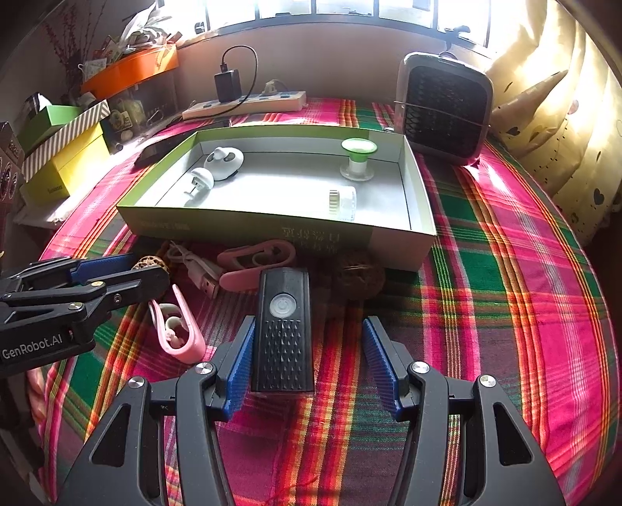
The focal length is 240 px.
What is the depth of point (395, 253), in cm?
13.3
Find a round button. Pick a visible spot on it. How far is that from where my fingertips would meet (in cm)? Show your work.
Where the fingertips would meet: at (311, 326), depth ≈ 12.9 cm
Round button: at (283, 304), depth ≈ 11.1 cm
Ahead = object depth - fingertip depth = 11.1 - 12.9 = -1.8 cm
Right of the fingertips ≈ -1.3 cm
Down from the fingertips ≈ -1.6 cm
Distance = √(ahead² + right² + down²) = √((-1.8)² + (-1.3)² + (-1.6)²) = 2.7 cm
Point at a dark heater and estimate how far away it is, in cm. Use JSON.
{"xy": [443, 104], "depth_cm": 19.0}
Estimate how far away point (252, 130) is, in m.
0.229
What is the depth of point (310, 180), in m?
0.209
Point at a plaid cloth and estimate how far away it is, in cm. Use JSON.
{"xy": [504, 297], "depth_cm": 12.9}
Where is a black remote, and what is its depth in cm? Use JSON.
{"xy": [282, 343], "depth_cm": 9.9}
